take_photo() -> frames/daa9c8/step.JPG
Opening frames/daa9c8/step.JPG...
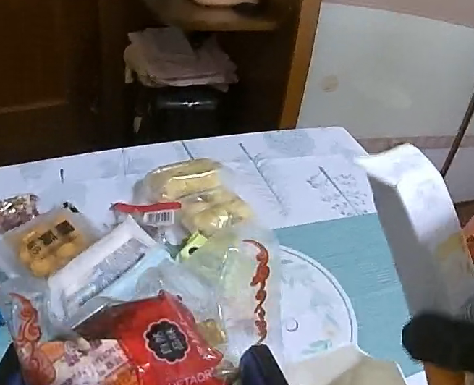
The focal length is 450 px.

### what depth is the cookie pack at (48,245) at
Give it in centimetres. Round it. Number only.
42

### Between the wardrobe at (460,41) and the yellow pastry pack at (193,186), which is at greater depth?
wardrobe

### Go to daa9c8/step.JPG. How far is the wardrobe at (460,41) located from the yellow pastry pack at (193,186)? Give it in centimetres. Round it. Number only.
113

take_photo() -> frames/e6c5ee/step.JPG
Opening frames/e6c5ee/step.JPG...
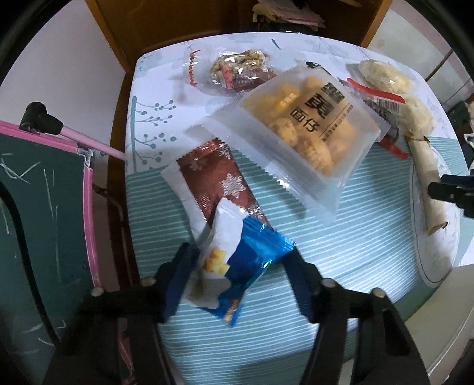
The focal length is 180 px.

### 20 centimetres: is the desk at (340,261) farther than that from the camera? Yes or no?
No

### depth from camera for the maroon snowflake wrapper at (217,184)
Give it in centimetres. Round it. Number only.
12

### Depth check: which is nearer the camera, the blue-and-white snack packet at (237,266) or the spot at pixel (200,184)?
blue-and-white snack packet at (237,266)

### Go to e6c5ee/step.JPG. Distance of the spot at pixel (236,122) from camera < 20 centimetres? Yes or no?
Yes

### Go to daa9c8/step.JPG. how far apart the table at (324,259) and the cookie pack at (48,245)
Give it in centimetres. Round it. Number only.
32

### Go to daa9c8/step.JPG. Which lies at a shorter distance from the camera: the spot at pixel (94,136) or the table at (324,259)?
table at (324,259)

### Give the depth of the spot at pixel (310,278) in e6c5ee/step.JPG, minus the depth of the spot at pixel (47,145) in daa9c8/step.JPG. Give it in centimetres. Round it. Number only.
-160

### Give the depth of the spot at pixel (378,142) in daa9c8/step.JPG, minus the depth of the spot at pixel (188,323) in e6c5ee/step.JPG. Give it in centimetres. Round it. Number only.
127

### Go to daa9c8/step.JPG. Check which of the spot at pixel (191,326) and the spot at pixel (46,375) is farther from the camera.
spot at pixel (191,326)

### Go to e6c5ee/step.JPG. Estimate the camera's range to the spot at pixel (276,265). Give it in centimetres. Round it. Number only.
12

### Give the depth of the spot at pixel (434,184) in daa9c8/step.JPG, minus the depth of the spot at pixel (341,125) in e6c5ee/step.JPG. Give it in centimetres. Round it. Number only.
6

